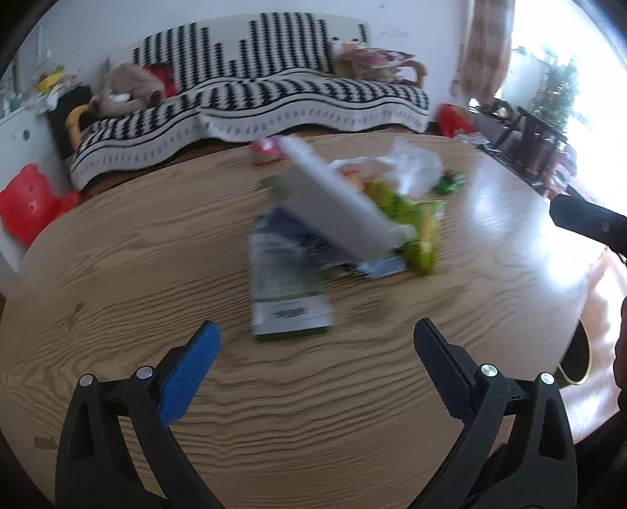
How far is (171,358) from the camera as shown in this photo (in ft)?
0.240

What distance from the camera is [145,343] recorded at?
0.164 m

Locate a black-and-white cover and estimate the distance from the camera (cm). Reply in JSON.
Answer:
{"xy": [251, 102], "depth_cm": 72.7}

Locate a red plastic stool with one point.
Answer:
(28, 204)

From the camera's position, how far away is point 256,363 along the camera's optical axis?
0.165 m

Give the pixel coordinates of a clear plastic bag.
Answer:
(412,165)

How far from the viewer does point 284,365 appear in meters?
0.166

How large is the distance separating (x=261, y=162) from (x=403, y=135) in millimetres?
365

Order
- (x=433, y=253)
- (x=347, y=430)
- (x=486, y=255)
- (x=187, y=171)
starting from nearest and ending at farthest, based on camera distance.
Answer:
1. (x=347, y=430)
2. (x=433, y=253)
3. (x=486, y=255)
4. (x=187, y=171)

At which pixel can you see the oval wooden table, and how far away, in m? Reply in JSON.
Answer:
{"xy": [118, 251], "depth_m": 0.234}

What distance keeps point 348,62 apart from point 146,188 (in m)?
1.278

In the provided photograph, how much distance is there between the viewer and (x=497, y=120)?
1.649 metres

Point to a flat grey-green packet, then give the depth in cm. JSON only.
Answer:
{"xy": [288, 282], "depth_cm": 20.1}

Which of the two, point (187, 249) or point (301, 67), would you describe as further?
point (301, 67)

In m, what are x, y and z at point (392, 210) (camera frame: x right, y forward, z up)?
(0.073, 0.215, 0.041)

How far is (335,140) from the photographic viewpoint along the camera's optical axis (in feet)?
1.448

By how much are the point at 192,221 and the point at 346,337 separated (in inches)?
8.83

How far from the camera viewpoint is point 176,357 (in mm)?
74

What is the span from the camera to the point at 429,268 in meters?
0.220

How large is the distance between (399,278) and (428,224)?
6.0 cm

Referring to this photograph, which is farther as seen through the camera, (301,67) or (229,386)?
(301,67)

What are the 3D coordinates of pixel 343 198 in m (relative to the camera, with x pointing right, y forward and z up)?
(0.019, 0.156, 0.037)

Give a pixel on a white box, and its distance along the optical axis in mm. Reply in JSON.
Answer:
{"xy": [337, 204], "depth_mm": 157}
